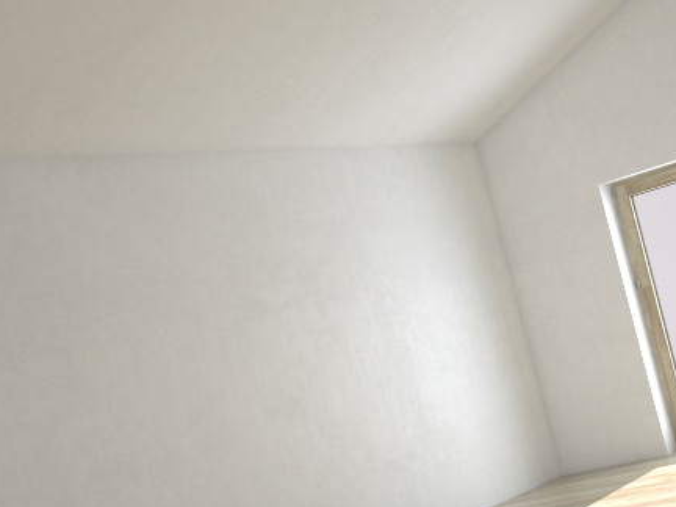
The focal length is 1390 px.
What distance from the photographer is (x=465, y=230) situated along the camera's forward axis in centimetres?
1082

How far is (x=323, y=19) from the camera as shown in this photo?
823 centimetres

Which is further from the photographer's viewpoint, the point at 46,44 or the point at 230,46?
the point at 230,46

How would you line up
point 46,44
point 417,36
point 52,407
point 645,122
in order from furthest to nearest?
point 645,122, point 417,36, point 52,407, point 46,44

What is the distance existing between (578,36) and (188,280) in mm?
3734

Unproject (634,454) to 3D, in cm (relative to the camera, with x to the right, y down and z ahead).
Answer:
(229, 156, 1056)

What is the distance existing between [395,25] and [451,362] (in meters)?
2.70

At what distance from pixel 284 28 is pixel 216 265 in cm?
154

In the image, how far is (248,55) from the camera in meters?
8.14

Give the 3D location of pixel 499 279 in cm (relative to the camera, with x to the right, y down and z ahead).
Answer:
(128, 20, 1101)

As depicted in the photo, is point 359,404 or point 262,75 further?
point 359,404

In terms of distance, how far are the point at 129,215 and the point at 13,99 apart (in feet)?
3.89

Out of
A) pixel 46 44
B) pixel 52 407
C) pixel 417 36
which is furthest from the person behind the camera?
pixel 417 36

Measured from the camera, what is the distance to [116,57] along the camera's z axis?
294 inches

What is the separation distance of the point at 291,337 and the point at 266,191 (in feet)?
3.15

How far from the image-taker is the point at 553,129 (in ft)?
35.3

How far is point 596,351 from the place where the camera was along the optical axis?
10.7 meters

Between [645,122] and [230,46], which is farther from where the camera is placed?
[645,122]

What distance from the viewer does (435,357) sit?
399 inches

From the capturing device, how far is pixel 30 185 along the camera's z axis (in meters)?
7.86

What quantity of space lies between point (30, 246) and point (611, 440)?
16.3 ft

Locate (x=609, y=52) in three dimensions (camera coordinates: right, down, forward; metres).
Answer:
(2.03, -1.52, 10.41)

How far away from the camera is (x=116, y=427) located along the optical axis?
784cm
